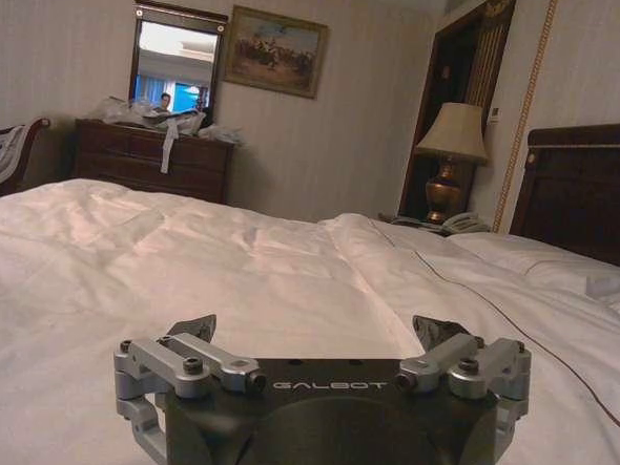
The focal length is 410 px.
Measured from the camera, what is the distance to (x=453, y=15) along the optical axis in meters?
3.352

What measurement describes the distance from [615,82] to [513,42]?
0.921 meters

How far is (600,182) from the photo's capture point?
1642 mm

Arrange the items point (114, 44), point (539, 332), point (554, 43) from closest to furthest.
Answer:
1. point (539, 332)
2. point (554, 43)
3. point (114, 44)

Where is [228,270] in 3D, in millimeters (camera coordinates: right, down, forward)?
(-175, 81, 880)

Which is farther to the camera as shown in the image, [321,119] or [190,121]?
[321,119]

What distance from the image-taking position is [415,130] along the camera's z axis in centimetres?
378.6

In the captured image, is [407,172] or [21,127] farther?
[407,172]

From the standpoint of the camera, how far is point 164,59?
3.383 metres

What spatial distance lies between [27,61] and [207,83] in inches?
58.36

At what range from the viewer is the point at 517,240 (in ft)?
5.807

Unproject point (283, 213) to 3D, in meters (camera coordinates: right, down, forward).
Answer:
(-0.252, -0.177, 3.842)

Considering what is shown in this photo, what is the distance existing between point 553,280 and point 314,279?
0.842m

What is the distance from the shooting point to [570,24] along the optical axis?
2.013m

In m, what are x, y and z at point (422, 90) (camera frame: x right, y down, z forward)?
(1.027, -1.295, 3.760)

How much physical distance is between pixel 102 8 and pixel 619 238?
3826 millimetres

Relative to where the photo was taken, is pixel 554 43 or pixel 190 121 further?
pixel 190 121

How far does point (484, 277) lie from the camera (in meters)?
0.943

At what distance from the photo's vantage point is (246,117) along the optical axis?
3.617m

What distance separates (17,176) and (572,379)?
331.1 centimetres

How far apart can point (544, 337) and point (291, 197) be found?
10.686 feet

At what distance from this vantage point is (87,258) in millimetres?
769

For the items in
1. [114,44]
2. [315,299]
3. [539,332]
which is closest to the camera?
[539,332]
